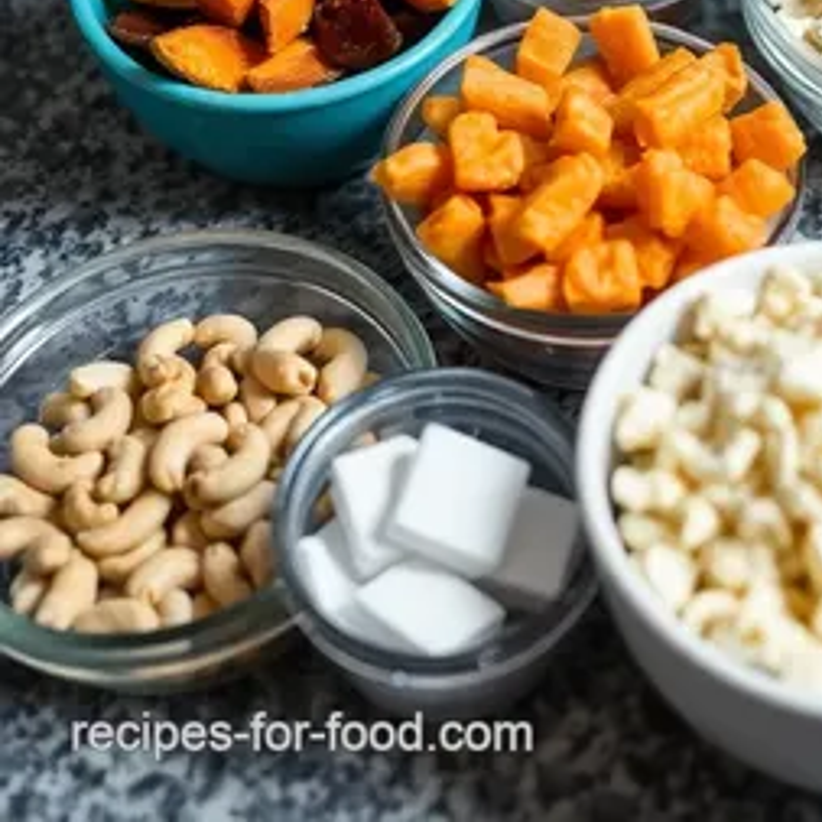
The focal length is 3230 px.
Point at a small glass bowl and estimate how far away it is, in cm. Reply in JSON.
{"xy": [479, 307], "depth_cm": 86.6}
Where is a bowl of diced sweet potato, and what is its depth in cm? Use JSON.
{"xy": [583, 180], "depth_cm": 86.3}
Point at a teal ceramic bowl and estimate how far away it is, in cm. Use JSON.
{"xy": [294, 115], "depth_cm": 90.2}
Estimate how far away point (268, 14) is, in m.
0.92
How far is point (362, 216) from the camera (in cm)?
94.3
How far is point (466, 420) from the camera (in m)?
0.86
